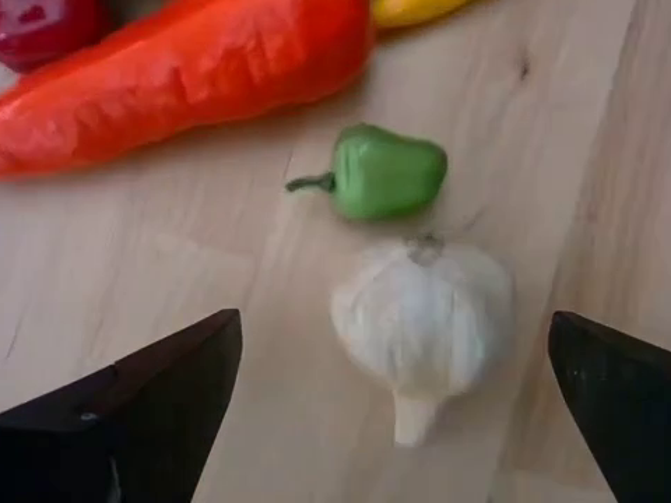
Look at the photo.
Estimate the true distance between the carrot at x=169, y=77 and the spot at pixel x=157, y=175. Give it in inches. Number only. 1.4
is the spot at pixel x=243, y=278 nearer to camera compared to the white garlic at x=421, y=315 Nope.
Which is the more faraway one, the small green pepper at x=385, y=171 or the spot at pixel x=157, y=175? spot at pixel x=157, y=175
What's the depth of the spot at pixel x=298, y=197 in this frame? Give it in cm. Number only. 14.2
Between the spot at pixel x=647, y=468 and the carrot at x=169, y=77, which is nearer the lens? spot at pixel x=647, y=468
